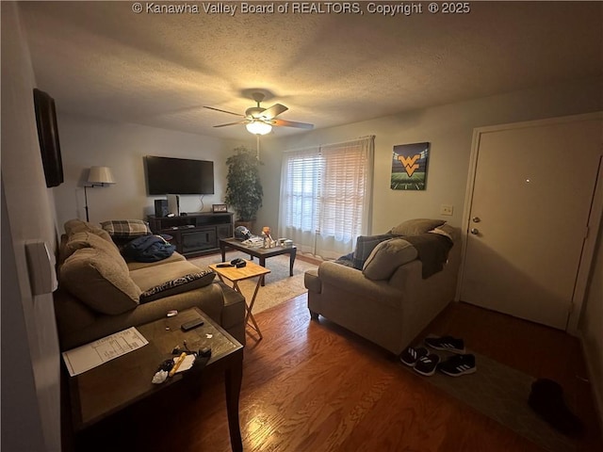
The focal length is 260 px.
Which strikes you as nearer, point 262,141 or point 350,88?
point 350,88

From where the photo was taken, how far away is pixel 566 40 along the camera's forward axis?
1640 mm

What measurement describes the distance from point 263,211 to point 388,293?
13.3 ft

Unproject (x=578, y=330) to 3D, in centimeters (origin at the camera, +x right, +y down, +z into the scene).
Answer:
(249, 94, 234)

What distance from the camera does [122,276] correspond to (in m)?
1.39

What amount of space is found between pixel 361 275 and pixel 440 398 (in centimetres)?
91

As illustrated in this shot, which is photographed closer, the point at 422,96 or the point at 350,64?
the point at 350,64

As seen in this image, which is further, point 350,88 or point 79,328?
point 350,88

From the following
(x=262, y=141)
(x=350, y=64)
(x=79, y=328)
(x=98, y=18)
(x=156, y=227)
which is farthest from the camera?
(x=262, y=141)

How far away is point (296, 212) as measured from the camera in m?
4.87

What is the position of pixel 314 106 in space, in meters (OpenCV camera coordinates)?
(0.15, -1.42, 3.08)

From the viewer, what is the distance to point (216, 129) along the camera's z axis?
173 inches

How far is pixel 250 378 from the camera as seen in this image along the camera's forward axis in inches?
69.4

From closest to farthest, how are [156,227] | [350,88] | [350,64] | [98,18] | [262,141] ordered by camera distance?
[98,18] < [350,64] < [350,88] < [156,227] < [262,141]

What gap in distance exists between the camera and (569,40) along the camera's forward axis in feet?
5.35

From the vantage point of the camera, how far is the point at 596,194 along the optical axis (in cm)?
216

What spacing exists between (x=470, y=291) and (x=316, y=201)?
8.36ft

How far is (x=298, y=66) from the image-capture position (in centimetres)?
205

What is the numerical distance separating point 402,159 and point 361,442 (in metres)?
2.98

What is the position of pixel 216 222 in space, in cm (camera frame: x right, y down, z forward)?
(-166, -6, 504)

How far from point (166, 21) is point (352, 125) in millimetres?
2788

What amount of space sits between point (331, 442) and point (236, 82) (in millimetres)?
2763

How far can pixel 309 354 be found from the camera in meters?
2.01
